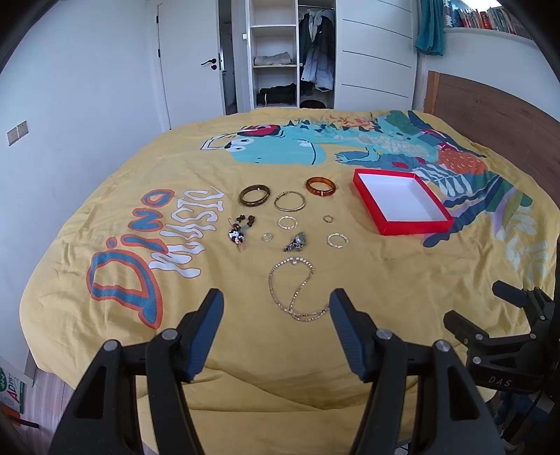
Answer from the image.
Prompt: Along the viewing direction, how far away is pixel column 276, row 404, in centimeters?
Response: Around 18.8 centimeters.

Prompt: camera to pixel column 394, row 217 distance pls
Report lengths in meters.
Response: Estimated at 0.433 meters.

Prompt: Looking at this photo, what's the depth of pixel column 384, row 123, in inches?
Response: The depth is 39.3 inches.

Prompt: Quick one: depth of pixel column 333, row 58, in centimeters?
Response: 120.2 centimeters.

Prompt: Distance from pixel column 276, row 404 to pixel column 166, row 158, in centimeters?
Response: It comes to 83.1 centimeters.

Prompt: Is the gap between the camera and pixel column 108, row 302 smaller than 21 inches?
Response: Yes.

